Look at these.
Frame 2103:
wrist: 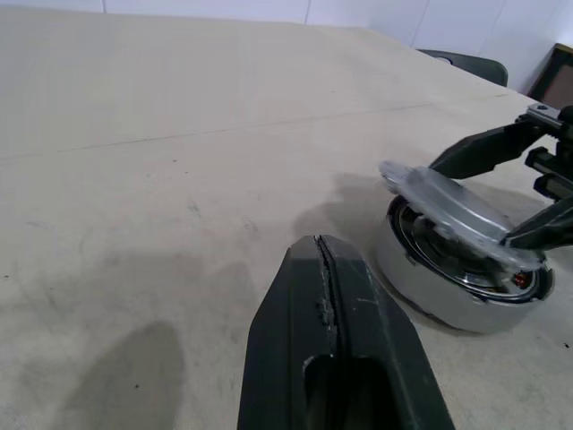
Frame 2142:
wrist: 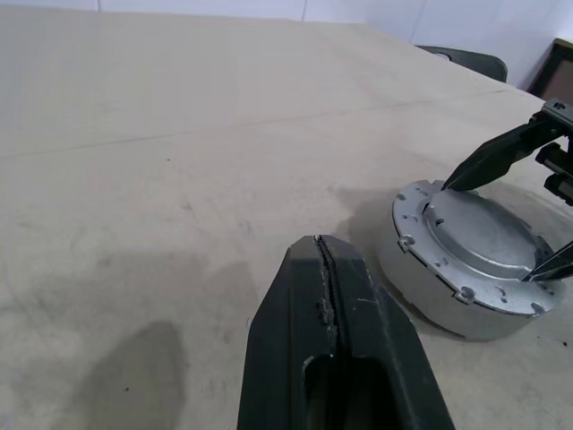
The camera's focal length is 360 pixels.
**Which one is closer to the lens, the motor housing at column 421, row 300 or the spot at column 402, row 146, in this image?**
The motor housing at column 421, row 300

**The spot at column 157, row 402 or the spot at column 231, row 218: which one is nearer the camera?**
The spot at column 157, row 402

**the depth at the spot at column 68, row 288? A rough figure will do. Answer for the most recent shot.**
153 mm

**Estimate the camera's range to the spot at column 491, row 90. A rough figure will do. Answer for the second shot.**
583 mm

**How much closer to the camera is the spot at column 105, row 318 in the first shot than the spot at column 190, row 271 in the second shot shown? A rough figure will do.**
26 mm

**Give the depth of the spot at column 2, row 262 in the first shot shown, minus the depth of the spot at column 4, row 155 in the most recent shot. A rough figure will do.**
-57 mm

